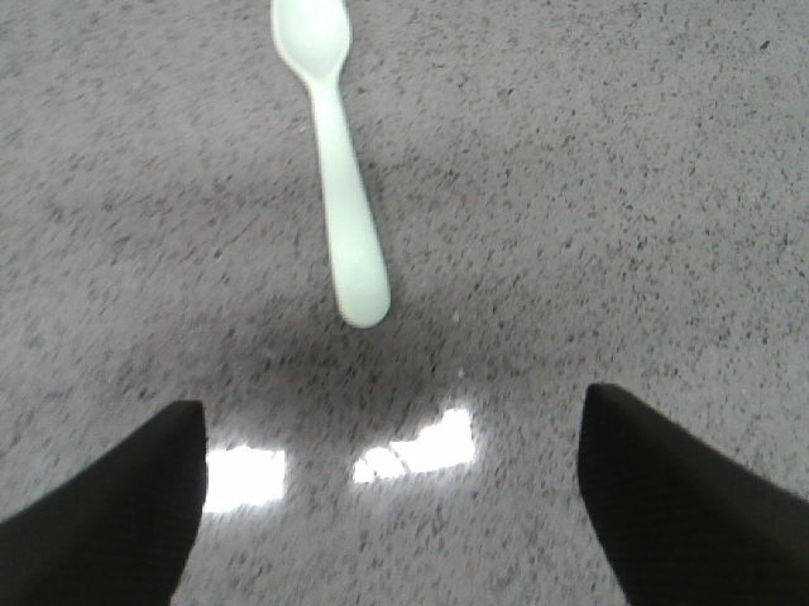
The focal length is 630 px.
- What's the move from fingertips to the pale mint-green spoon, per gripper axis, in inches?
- 1.2 inches left / 2.8 inches up / 7.4 inches forward
